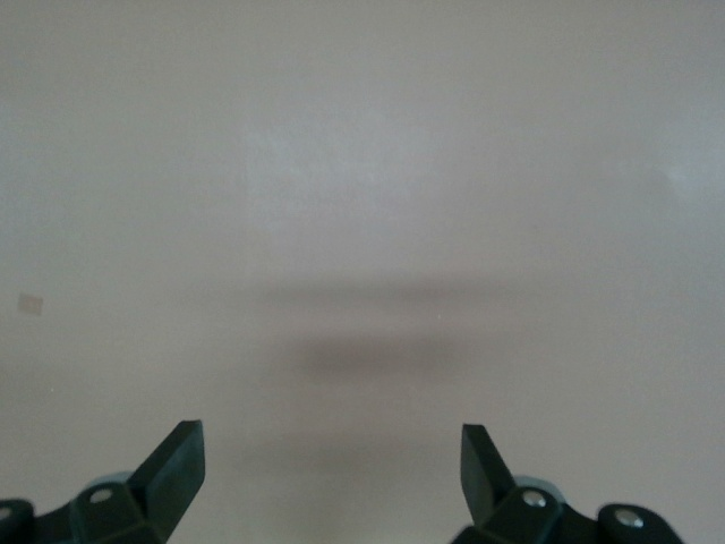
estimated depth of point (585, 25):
54 cm
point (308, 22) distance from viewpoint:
53 cm
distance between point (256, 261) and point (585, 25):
51 cm
